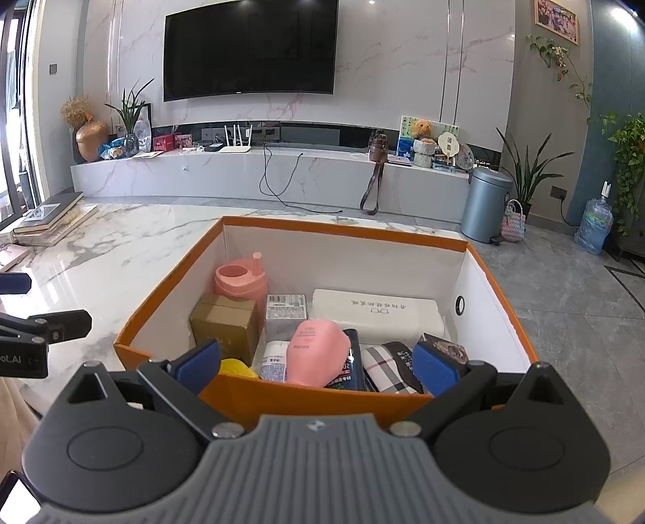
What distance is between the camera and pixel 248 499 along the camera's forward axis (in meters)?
0.037

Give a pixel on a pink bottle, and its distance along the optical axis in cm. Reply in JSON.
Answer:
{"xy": [317, 354], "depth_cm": 24.6}

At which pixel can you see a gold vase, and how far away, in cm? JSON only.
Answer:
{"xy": [90, 139], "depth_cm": 179.2}

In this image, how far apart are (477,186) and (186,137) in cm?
201.4

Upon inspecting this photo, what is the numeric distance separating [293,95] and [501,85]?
1418 mm

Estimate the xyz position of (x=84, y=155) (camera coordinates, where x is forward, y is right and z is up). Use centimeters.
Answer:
(186.0, -198.3, 98.7)

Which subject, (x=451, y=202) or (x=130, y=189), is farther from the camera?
(x=130, y=189)

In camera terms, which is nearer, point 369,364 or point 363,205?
point 369,364

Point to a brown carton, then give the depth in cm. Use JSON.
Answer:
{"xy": [223, 326], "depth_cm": 27.3}

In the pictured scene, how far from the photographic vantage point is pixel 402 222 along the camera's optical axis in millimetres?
1729

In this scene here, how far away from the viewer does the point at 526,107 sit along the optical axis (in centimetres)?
150.5

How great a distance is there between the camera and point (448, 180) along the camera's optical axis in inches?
65.23

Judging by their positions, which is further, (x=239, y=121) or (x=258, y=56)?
(x=239, y=121)

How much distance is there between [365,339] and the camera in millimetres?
335

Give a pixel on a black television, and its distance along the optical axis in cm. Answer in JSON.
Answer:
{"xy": [250, 47], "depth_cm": 150.5}

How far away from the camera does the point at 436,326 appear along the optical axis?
0.327 metres

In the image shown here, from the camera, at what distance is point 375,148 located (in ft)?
5.512

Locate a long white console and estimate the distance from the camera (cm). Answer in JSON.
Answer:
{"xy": [242, 173], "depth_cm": 181.2}

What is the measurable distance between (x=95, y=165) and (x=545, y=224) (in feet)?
12.144

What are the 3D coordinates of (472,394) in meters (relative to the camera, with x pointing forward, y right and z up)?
(0.069, 0.042, -0.033)

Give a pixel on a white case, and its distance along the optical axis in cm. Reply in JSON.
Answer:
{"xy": [375, 312], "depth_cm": 34.4}

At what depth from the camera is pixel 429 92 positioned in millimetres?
1603

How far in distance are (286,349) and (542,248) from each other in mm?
2017
